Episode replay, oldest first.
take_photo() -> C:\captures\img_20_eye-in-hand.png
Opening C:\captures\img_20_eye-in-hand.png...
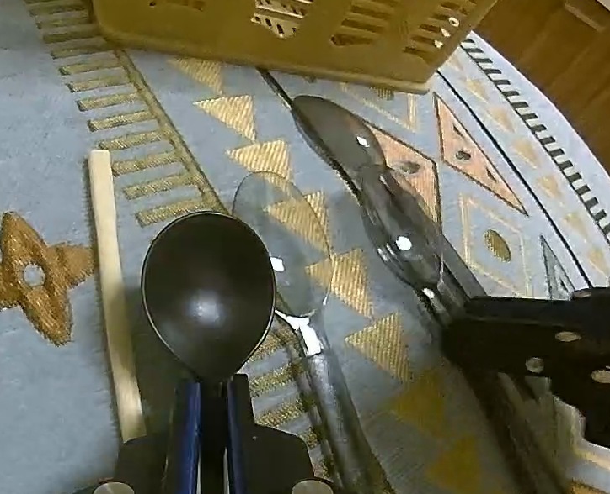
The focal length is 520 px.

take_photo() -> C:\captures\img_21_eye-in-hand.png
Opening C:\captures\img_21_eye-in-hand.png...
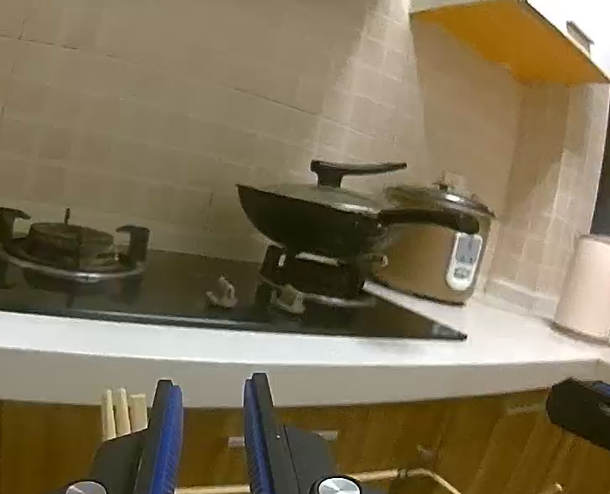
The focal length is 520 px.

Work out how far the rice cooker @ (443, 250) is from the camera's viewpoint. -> The depth is 109.5 cm.
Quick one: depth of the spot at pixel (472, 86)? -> Around 141.1 cm.
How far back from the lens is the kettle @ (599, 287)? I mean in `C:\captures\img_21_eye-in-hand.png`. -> 107.4 cm, roughly.
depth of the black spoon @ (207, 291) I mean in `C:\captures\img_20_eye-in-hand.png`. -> About 12.6 cm from the camera.
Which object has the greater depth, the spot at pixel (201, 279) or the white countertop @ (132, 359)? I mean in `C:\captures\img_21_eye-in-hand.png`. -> The spot at pixel (201, 279) sits farther back.
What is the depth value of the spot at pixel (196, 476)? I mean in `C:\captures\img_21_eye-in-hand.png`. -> 49.5 cm from the camera.
